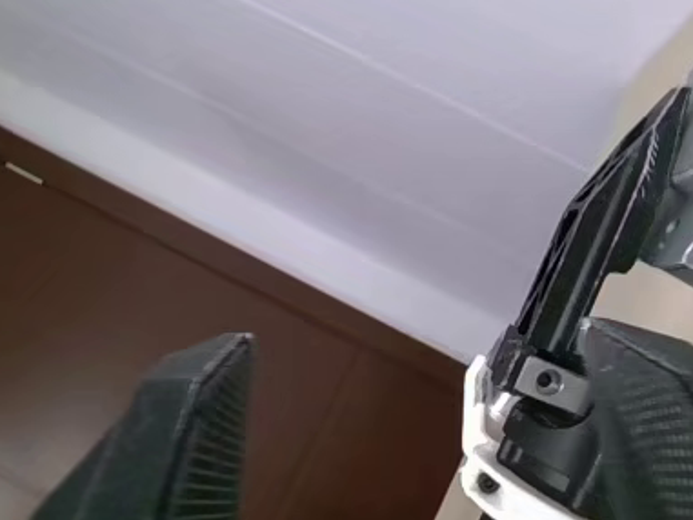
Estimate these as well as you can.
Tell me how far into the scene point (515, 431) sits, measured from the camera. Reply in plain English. Looks like 0.178 m.
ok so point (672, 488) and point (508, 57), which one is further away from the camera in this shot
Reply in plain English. Point (508, 57) is the farther one.
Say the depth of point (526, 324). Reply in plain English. That's 0.181 m.
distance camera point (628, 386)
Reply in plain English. I'd say 0.087 m.
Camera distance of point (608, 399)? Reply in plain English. Estimated at 0.094 m.
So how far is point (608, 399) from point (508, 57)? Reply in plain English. approx 0.830 m
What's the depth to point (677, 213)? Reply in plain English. I'd estimate 0.165 m.
